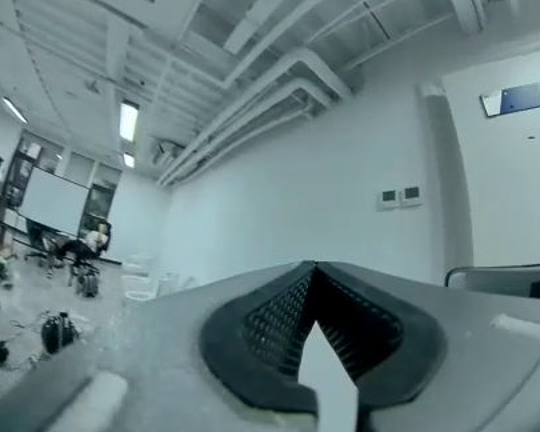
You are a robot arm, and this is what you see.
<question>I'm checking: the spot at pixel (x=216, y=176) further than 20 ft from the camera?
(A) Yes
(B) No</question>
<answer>(B) No</answer>
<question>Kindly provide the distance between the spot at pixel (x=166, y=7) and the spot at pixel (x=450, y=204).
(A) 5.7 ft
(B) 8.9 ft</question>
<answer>(A) 5.7 ft</answer>
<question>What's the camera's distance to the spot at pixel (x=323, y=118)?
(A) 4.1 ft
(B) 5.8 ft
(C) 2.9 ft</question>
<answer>(A) 4.1 ft</answer>
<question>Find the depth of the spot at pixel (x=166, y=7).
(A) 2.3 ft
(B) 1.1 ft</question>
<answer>(A) 2.3 ft</answer>
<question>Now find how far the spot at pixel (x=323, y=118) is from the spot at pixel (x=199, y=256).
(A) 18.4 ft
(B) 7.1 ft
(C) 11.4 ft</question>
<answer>(B) 7.1 ft</answer>
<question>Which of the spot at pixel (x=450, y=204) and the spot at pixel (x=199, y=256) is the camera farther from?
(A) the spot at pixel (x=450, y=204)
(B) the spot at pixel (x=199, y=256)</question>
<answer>(B) the spot at pixel (x=199, y=256)</answer>
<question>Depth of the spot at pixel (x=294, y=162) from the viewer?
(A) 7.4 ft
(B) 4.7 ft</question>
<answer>(B) 4.7 ft</answer>
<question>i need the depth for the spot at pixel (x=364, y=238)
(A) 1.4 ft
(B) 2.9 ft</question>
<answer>(B) 2.9 ft</answer>
